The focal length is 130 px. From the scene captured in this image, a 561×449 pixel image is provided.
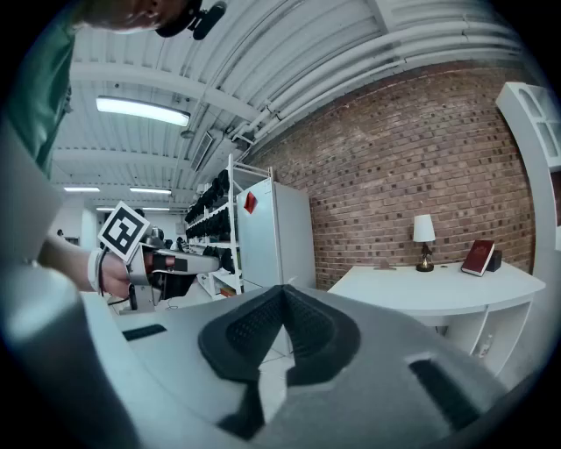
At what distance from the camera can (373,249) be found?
3.218 feet

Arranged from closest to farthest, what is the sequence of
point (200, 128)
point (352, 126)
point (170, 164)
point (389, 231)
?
1. point (389, 231)
2. point (352, 126)
3. point (200, 128)
4. point (170, 164)

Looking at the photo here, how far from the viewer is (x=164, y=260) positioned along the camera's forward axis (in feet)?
0.549

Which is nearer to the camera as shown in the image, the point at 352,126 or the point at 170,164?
the point at 352,126

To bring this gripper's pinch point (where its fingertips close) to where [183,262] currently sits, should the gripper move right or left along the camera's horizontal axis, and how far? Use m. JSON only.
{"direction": "left", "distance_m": 0.157}

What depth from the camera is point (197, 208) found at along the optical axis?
2075 mm

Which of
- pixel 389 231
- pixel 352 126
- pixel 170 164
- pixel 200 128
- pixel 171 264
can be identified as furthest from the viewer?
pixel 170 164

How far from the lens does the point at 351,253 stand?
1.110 metres

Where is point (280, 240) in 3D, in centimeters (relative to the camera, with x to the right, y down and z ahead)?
(-1.8, 15.6, 96.0)

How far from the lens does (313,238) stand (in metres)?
1.395

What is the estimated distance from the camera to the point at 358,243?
1.070 m

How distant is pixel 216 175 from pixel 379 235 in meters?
3.390

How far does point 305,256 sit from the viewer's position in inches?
46.42

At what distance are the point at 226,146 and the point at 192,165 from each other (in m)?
1.119

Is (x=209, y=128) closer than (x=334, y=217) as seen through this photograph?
No

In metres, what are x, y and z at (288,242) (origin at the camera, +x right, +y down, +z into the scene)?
(0.043, 0.180, 1.023)

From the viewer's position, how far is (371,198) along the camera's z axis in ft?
3.293

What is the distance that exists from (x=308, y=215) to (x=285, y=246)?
1.514 feet

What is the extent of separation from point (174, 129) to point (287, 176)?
2.126m

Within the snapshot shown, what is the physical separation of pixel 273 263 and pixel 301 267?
12.14 inches

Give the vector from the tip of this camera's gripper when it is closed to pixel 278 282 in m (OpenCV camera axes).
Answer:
(-0.029, 0.400, 0.784)

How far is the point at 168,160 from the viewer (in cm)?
225.3

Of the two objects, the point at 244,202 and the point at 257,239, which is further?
the point at 244,202

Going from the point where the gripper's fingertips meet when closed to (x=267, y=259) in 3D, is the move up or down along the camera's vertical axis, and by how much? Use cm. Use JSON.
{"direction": "down", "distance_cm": 24.5}

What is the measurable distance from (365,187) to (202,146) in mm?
2491

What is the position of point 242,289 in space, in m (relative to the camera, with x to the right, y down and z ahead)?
(-0.422, 0.725, 1.234)

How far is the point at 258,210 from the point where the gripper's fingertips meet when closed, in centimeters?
96.1
